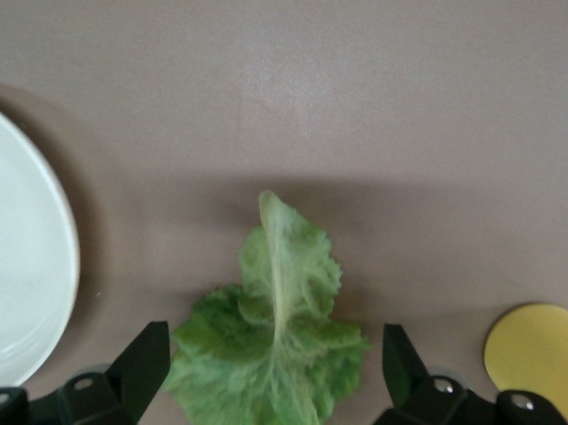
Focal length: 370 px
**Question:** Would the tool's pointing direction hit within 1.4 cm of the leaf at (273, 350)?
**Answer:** nope

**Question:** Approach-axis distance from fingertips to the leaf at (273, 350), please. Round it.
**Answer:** about 4 cm

